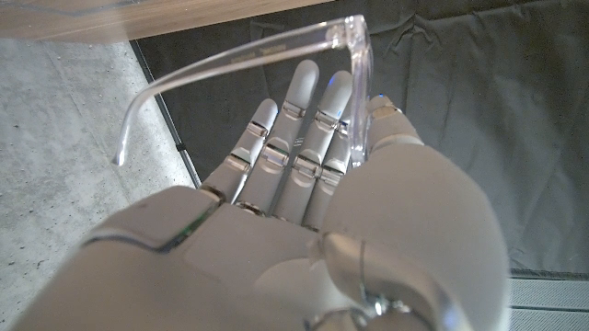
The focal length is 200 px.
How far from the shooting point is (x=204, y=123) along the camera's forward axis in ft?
2.272

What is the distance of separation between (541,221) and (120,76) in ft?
4.388

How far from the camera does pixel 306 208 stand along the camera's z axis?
114 millimetres

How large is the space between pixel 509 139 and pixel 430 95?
242 mm

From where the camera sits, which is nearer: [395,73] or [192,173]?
[395,73]

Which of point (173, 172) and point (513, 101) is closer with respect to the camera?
point (513, 101)

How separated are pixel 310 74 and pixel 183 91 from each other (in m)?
0.670

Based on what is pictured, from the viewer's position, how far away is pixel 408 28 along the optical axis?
1.579 feet

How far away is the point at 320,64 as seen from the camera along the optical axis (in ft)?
1.794

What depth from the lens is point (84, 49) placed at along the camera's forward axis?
1.729ft

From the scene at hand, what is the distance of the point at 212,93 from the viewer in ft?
2.098

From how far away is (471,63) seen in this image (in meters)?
0.490

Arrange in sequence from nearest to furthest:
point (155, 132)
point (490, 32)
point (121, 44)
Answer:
point (490, 32) → point (121, 44) → point (155, 132)

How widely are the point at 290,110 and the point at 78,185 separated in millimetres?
656

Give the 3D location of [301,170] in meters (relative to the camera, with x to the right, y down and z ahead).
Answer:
(0.002, -0.001, 0.118)

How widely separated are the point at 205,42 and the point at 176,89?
0.589 feet

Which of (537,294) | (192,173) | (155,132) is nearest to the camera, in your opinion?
(155,132)

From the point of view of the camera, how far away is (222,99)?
644 mm

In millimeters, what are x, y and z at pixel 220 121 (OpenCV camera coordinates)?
(-258, -156, 679)

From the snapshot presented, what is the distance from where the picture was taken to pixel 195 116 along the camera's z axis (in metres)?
0.687

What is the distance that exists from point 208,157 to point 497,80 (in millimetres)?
868

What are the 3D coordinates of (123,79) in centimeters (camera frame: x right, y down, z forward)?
(-52.9, -26.1, 62.0)
